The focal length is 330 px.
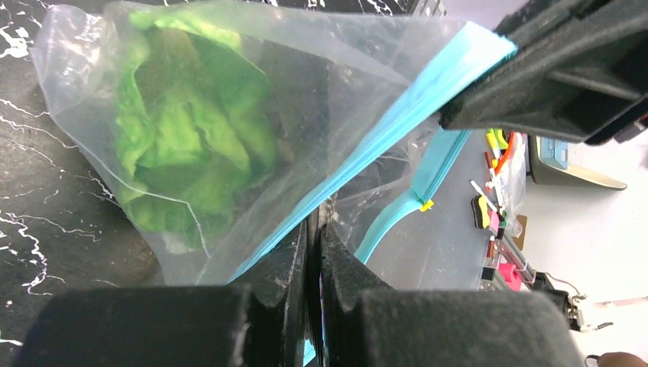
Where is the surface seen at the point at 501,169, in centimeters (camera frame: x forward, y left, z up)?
(82.2, -46.0, 4.3)

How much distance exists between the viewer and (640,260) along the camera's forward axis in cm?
177.7

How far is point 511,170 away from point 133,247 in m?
0.882

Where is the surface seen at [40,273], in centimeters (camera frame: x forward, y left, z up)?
(25.9, 22.1, -6.9)

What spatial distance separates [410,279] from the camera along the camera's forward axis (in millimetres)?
582

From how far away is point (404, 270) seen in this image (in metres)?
0.571

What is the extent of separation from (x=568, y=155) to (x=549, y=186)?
0.870ft

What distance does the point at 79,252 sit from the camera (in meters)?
0.276

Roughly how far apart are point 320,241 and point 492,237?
2.657 ft

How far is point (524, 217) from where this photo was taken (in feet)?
7.592

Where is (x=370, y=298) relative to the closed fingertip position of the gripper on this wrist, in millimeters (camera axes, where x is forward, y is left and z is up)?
(-114, -8, 7)

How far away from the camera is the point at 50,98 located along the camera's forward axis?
0.873 ft

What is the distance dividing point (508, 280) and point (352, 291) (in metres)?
0.931

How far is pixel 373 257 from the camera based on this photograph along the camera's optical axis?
1.694ft

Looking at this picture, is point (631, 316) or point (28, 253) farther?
point (631, 316)

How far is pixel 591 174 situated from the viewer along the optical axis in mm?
2132

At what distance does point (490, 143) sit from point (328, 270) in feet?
2.802

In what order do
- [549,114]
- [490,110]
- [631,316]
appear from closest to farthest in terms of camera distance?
[490,110] → [549,114] → [631,316]

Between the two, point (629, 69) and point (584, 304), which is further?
point (584, 304)

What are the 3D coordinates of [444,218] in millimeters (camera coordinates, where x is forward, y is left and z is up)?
(666, -255, -64)

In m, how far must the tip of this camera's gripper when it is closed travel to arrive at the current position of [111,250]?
0.234

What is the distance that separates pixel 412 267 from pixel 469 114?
525 mm

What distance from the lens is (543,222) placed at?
7.250 feet

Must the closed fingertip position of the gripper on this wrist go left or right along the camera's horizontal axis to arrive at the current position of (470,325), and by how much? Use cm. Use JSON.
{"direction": "right", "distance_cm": 1.6}

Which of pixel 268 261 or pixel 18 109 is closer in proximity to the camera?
pixel 268 261

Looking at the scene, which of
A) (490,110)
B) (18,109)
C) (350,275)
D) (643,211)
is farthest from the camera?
(643,211)

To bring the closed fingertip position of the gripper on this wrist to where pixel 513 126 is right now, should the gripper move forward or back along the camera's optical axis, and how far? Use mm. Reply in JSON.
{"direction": "back", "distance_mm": 27}
